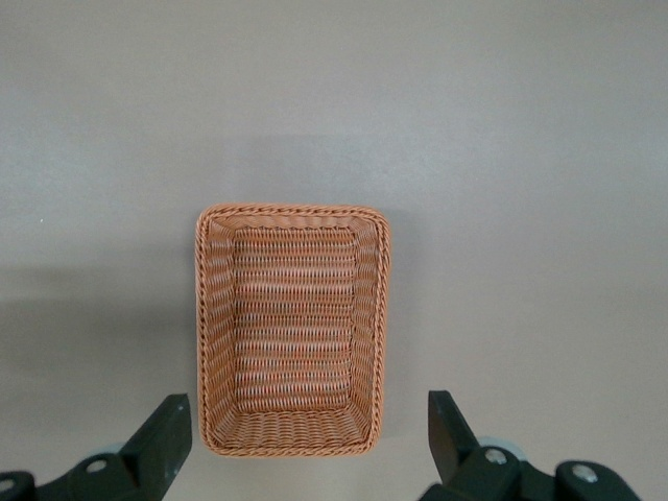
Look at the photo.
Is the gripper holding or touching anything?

No, nothing

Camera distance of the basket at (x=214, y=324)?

538 mm.

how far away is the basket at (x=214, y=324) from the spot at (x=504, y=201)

437 mm.

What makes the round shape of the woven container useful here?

The woven container is actually rectangular with rounded corners, not round.

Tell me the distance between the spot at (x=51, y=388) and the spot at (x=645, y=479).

920 mm.

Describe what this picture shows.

An empty brown woven basket sits on a plain grey surface, with two black gripper fingers visible at the bottom of the view.

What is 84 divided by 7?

84 divided by 7 is 12.

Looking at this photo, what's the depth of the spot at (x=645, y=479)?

641 mm.

